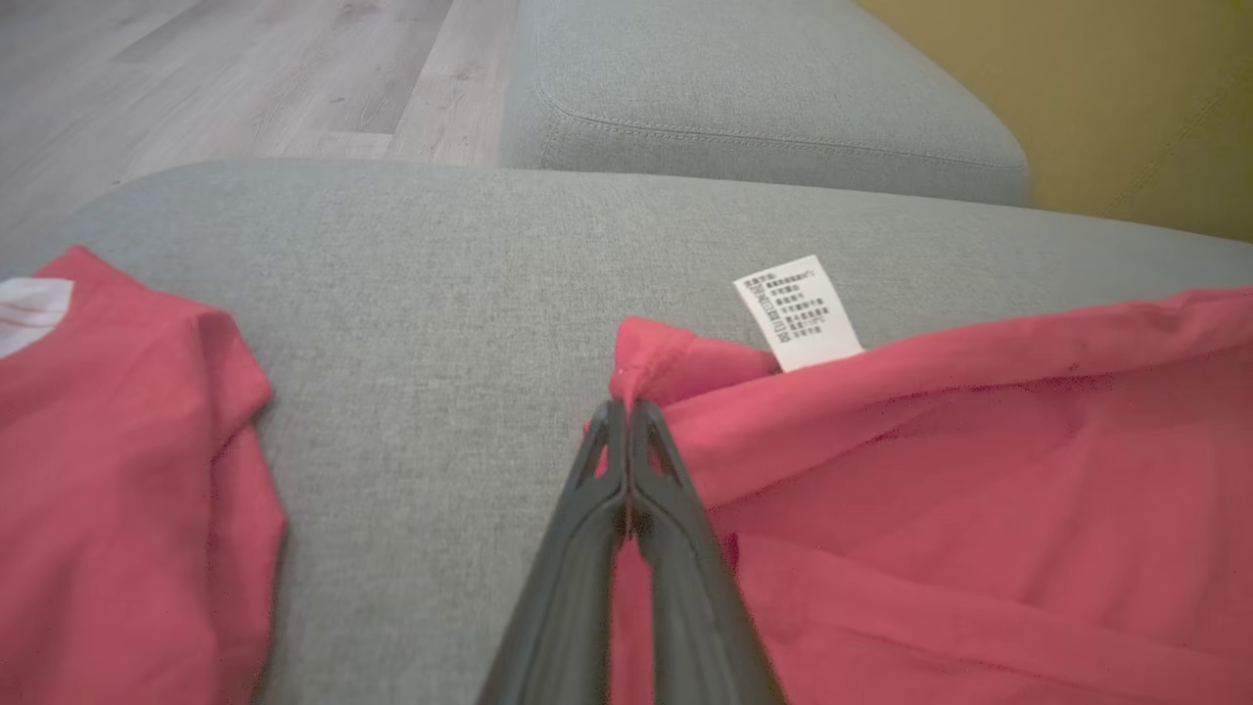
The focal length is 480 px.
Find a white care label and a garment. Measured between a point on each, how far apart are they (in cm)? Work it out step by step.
White care label: pixel (789, 297), depth ≈ 13.2 cm
Garment: pixel (976, 483), depth ≈ 15.2 cm
Difference across the image ≈ 8.9 cm
Depth difference = 15.2 − 13.2 = 2.0 cm
Total distance = √(difference across the image² + depth difference²) = √(8.9² + 2.0²) = 9.1 cm
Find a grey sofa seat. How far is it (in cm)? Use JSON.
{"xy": [771, 91], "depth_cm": 43.9}
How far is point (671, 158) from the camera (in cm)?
41.2
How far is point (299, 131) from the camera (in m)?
0.933
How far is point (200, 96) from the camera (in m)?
0.980
